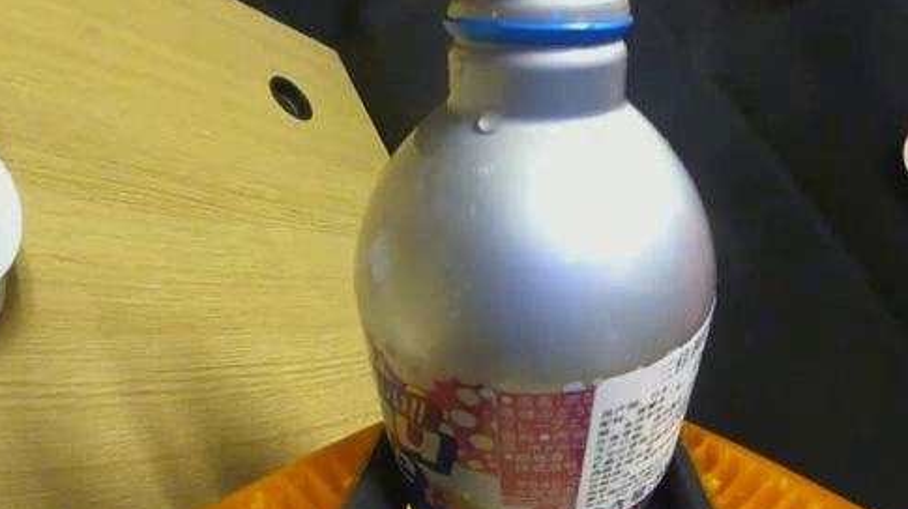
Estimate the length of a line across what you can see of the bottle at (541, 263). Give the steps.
Actual span: about 5.4 cm
Edges: (360, 305), (709, 226)
Span in the image = sqrt((709 - 360)^2 + (305 - 226)^2) = 358 px
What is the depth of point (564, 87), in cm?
7.7
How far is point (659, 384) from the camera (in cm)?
8.5
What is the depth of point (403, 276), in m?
0.081
